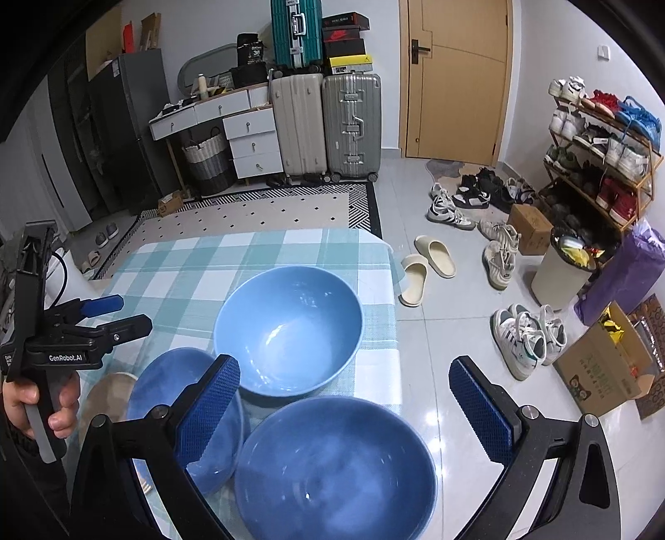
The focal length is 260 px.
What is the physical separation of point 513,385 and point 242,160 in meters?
2.16

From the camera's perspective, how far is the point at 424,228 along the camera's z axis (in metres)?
1.37

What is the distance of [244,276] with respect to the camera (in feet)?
1.56

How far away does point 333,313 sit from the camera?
0.35m

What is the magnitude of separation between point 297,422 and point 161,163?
2447mm

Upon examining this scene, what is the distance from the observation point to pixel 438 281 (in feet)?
3.62

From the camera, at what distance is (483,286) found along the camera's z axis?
1.06 m

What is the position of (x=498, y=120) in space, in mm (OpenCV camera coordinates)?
(1460, -1586, 1699)

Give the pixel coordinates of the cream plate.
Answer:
[106,399]

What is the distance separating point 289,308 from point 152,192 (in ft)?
7.67

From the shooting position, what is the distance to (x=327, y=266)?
18.94 inches

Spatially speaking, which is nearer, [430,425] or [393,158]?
[430,425]

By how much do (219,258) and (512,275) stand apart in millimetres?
1272

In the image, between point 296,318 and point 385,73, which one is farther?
point 385,73

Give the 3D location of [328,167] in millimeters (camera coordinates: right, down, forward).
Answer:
(-122, -899, 1760)

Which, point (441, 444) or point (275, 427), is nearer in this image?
point (275, 427)

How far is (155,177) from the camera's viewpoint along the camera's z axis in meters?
1.63

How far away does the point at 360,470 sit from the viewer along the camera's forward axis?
9.18 inches
